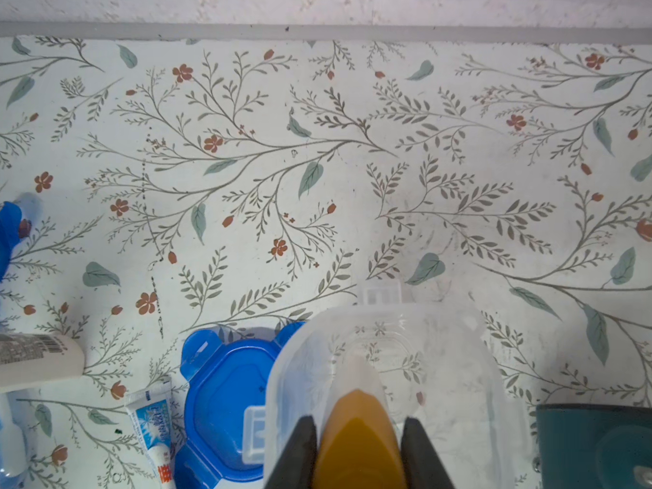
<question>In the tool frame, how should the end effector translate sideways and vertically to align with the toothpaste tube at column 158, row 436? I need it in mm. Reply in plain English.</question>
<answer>The alignment correction needed for the toothpaste tube at column 158, row 436 in the gripper's frame is 135 millimeters left and 109 millimeters down.</answer>
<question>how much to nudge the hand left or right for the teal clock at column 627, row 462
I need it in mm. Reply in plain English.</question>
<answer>The off-center distance of the teal clock at column 627, row 462 from the gripper centerline is 118 millimeters right.</answer>
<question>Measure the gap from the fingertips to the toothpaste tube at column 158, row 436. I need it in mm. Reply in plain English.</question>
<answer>The toothpaste tube at column 158, row 436 sits 190 millimeters from the gripper's fingertips.</answer>
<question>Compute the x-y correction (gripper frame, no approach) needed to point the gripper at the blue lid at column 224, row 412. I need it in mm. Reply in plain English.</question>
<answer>The sideways and vertical offset from the gripper's axis to the blue lid at column 224, row 412 is 97 millimeters left and 109 millimeters down.</answer>
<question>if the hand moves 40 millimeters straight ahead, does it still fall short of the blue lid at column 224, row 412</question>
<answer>Yes</answer>
